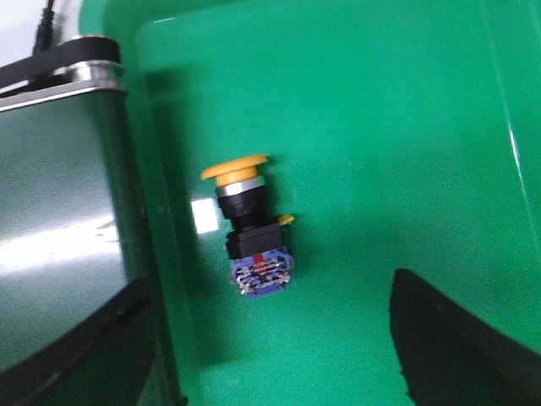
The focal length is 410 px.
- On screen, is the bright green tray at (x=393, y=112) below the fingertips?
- No.
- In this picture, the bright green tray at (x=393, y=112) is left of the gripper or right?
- Right.
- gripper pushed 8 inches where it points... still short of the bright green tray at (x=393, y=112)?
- No.
